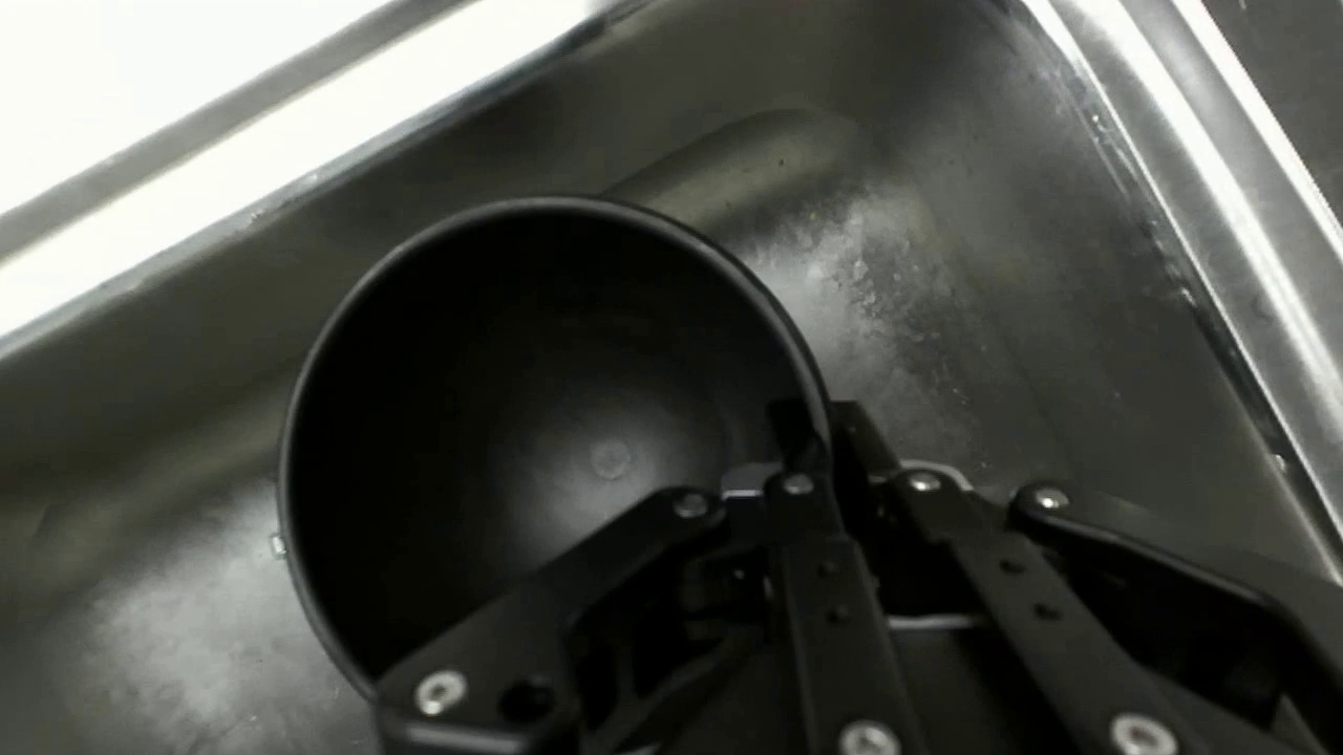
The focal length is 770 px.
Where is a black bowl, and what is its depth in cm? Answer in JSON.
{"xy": [557, 360], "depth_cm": 20.0}
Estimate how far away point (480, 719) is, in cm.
8.3
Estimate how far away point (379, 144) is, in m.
0.168
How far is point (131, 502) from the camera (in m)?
0.283
